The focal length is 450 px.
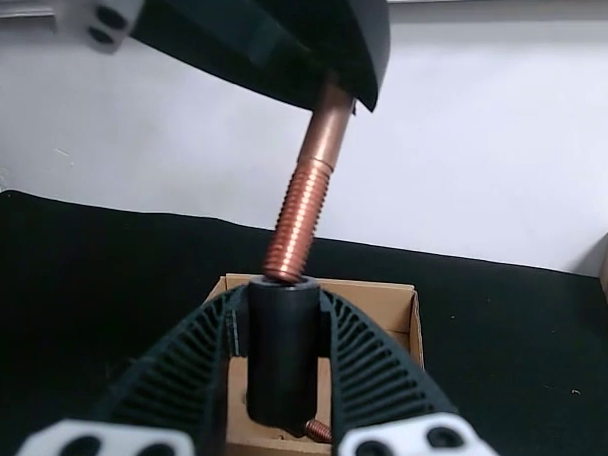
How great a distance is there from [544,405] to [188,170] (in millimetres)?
438

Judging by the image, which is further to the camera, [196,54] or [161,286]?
[161,286]

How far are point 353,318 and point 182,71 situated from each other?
1.501ft

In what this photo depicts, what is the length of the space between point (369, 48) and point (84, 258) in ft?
1.60

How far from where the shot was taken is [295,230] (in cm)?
12.7

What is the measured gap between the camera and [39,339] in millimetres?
374

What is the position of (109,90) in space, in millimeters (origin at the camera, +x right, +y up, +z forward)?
(-233, 165, 546)

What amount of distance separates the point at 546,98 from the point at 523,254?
0.506 ft

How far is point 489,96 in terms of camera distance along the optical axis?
407 mm

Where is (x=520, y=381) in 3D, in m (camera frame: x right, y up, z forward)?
(0.150, -0.106, 0.312)

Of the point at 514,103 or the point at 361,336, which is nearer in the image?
the point at 361,336

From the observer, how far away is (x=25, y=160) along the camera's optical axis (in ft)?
2.11

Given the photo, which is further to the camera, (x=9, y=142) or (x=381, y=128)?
(x=9, y=142)

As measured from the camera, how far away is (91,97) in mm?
560

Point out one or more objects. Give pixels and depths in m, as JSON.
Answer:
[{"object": "bolt", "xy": [303, 209], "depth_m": 0.128}, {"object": "upright black sleeve", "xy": [280, 359], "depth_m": 0.122}]

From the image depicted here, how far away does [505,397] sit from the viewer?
299 mm

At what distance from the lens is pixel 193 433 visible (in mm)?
79

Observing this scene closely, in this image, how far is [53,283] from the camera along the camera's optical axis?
1.507 ft
